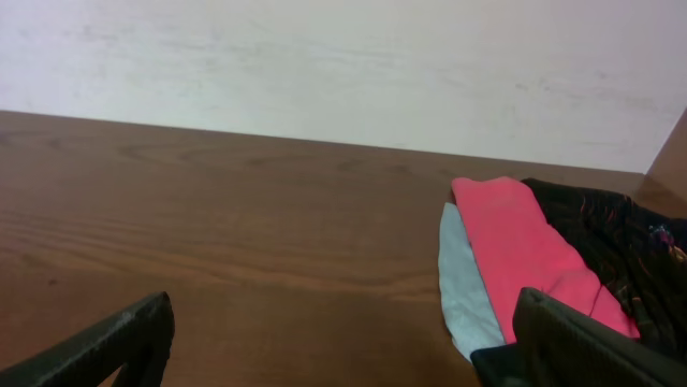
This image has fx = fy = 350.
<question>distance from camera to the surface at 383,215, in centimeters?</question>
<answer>43.8 centimeters</answer>
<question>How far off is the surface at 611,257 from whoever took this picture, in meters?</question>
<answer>0.358 meters</answer>
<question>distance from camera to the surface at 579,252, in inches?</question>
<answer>14.6 inches</answer>
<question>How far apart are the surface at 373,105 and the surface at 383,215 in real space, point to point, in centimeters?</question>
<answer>22.6 centimeters</answer>
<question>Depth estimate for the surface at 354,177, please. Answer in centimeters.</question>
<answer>51.6 centimeters</answer>
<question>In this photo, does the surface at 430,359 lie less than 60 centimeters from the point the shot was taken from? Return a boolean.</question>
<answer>true</answer>
